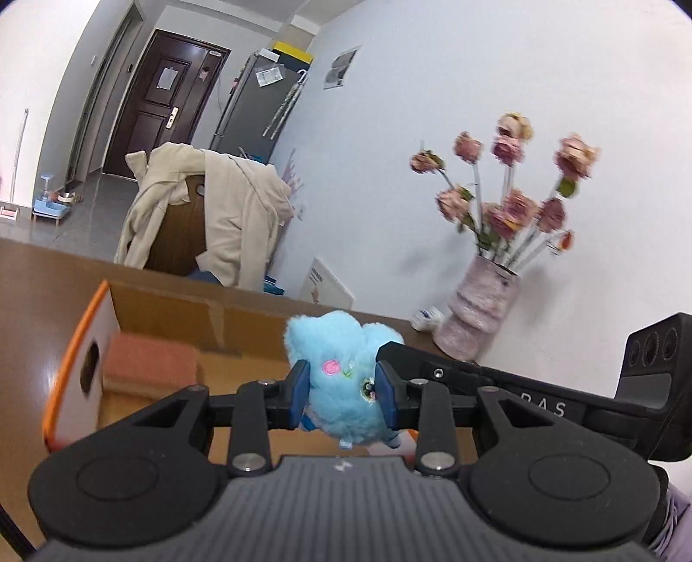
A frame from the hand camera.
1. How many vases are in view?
One vase
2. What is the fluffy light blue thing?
A plush toy
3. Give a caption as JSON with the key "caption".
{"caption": "A black gripper holds a fluffy blue plush toy near an open box on a brown table, with a vase of dried flowers behind."}
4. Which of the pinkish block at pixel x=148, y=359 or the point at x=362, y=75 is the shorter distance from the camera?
The pinkish block at pixel x=148, y=359 and the point at x=362, y=75 differ in depth, and the closer of them is the pinkish block at pixel x=148, y=359.
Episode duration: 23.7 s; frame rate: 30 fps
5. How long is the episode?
The episode lasts 23.7 s.
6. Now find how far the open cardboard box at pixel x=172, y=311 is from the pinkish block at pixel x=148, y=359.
The open cardboard box at pixel x=172, y=311 lies at a distance from the pinkish block at pixel x=148, y=359 of about 8.2 centimeters.
